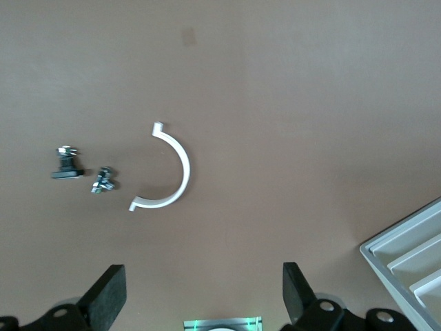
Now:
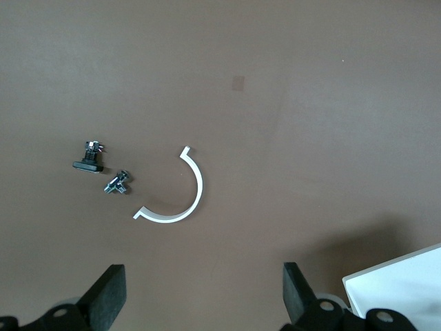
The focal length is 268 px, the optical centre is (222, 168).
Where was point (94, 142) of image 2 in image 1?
[64, 147]
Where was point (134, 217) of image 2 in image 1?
[130, 209]
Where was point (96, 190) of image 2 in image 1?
[85, 194]
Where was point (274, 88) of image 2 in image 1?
[229, 29]
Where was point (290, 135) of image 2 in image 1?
[262, 76]
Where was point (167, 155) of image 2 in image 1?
[141, 138]
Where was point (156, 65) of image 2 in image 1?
[96, 45]
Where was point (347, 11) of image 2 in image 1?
out of view
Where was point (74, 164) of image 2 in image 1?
[52, 175]
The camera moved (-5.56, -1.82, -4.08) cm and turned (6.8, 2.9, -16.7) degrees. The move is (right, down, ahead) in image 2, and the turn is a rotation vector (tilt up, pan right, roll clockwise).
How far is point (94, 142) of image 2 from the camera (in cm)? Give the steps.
In image 1: (64, 147)
Lens distortion: small
Corrected for the turn = (64, 147) rotated by (-6.8, -2.9, 16.7) degrees = (56, 131)
Shift in x = 56 - 94 = -38 px
Pixels from centre = 56 - 222 = -166 px
Depth = (focal length · move right - pixels from centre · move ahead) / shift = (268 · (-5.56) - (-166) · (-4.08)) / (-38) = (-1490.08 - 677.28) / (-38) = -2167.36 / (-38) = 57.0 cm
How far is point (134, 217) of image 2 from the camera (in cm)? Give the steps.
In image 1: (130, 209)
Lens distortion: small
Corrected for the turn = (130, 209) rotated by (-6.8, -2.9, 16.7) degrees = (100, 211)
Shift in x = 100 - 134 = -34 px
Pixels from centre = 100 - 222 = -122 px
Depth = (focal length · move right - pixels from centre · move ahead) / shift = (268 · (-5.56) - (-122) · (-4.08)) / (-34) = (-1490.08 - 497.76) / (-34) = -1987.84 / (-34) = 58.5 cm
